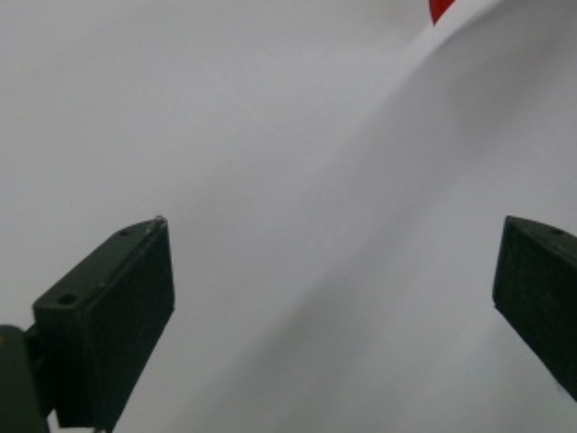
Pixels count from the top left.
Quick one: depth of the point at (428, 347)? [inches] Approx. 5.4in.
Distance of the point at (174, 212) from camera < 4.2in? No.
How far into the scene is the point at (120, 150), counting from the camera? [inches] Approx. 8.1in.
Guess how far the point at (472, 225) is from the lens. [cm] Approx. 15.6cm.
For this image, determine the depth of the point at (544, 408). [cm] Approx. 12.3cm.
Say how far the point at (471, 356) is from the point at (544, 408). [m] Approx. 0.025m.
